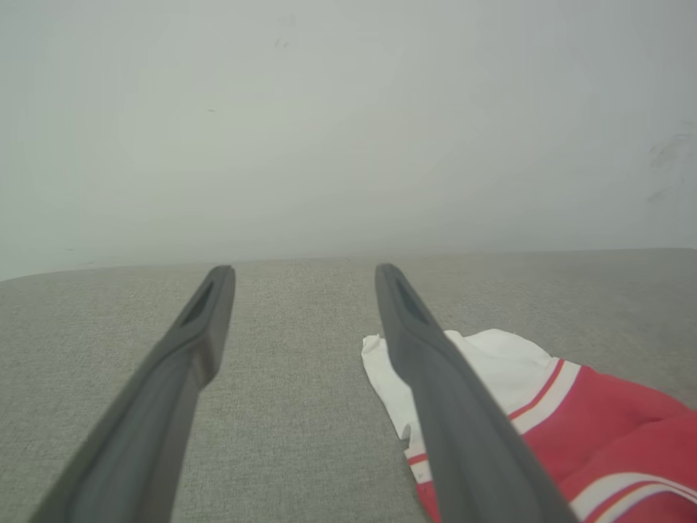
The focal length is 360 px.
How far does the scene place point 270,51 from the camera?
0.49m

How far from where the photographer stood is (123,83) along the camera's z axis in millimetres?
477

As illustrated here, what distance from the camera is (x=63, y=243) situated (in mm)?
572

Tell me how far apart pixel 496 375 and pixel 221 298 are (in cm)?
25.5

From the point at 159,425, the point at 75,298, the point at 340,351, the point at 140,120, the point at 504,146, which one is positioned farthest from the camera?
the point at 504,146

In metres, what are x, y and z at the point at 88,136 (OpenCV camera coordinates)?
(-0.399, -0.192, 0.500)

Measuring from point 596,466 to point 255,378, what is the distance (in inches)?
8.63

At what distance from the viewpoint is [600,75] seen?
60.6 centimetres

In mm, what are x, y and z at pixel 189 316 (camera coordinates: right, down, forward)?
(-37, 13, 80)

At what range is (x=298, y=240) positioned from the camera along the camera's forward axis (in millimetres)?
645

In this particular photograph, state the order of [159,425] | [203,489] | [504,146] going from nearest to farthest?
[159,425] → [203,489] → [504,146]

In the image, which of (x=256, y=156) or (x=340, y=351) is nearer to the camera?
(x=340, y=351)

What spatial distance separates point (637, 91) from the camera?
0.63m

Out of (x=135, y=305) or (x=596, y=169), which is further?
(x=596, y=169)

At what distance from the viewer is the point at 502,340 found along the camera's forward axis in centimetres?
31.2

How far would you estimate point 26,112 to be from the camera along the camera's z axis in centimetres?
46.8

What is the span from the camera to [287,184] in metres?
0.59

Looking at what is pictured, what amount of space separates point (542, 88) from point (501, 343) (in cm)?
50.1

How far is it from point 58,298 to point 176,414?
1.316ft

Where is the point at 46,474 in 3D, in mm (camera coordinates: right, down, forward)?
(-178, 127, 191)

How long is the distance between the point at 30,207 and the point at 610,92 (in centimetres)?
100.9

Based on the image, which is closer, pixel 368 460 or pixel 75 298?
pixel 368 460

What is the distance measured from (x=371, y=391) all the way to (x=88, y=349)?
237mm
